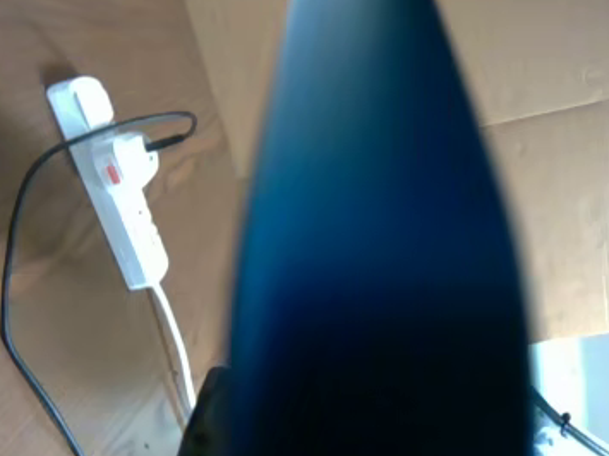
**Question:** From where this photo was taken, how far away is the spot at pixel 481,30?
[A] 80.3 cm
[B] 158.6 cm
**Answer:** A

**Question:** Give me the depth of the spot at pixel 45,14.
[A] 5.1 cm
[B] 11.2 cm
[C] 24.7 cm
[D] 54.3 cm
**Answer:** D

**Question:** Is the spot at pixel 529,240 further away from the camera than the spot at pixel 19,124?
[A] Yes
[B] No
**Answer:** A

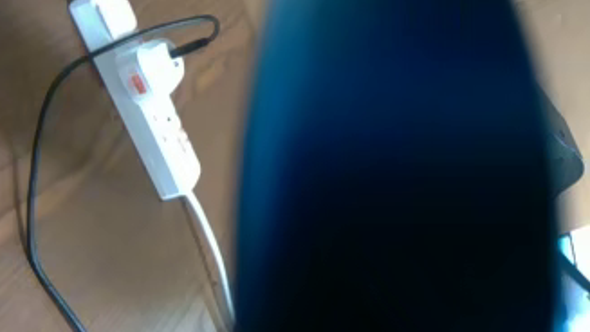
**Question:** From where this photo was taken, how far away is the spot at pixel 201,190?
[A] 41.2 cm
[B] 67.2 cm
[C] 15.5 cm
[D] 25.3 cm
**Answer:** B

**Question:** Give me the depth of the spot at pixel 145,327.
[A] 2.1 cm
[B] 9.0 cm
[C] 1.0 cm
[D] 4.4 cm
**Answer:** B

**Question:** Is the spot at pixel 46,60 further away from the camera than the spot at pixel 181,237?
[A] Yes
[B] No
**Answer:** B

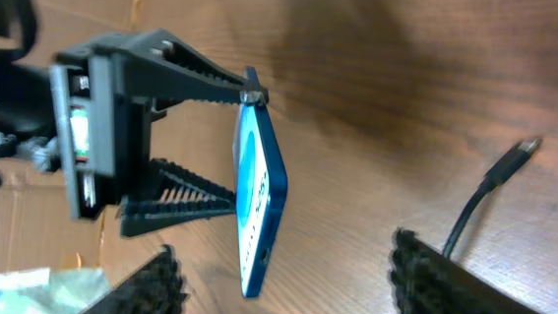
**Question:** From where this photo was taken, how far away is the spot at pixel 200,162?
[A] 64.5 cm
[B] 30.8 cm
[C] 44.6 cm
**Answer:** C

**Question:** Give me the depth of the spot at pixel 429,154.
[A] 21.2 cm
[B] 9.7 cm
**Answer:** A

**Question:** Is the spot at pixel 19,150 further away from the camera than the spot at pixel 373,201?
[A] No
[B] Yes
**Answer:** A

